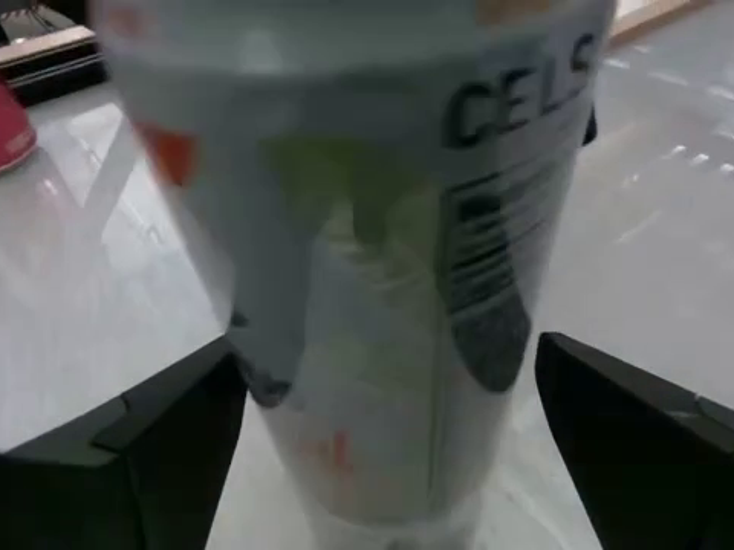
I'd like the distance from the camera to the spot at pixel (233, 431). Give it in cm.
9.0 cm
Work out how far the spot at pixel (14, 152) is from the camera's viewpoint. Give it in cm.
30.4 cm
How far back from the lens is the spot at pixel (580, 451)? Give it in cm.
9.2 cm
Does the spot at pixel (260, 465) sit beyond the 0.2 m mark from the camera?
No
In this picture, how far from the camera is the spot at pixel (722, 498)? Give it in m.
0.062 m
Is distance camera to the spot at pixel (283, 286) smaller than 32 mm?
No
